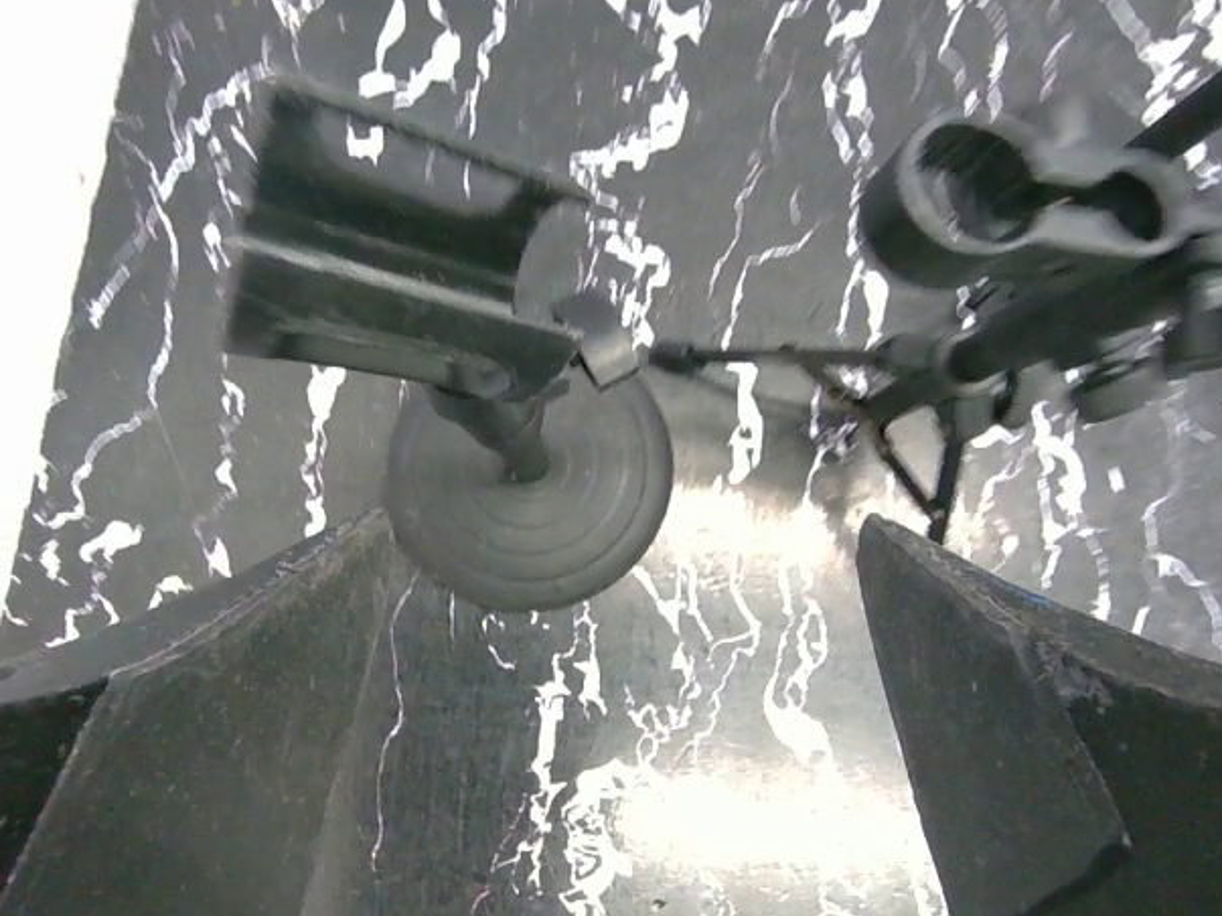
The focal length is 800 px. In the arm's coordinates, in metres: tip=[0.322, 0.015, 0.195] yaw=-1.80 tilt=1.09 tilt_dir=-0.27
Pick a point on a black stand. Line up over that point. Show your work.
Black stand: pixel (1083, 244)
Going straight down, the gripper lands at: (589, 575)
Gap right in the image ≈ 0.080 m
Gap up in the image ≈ 0.050 m
Image right, in the arm's axes = (cos(yaw), sin(yaw)) = (cos(-1.80), sin(-1.80)) = (-0.227, -0.974)
Image up, in the arm's axes = (-sin(yaw), cos(yaw)) = (0.974, -0.227)
Move = gap right × image right + gap up × image up = 0.080 × (-0.227, -0.974) + 0.050 × (0.974, -0.227) = (0.031, -0.089) m
New position = tip + move = (0.322, 0.015) + (0.031, -0.089) = (0.353, -0.074) m
Length of the move = √(0.031² + (-0.089)²) = 0.094 m
Lined up before moving (within 0.02 m)? 0.094 ≥ 0.02, so no
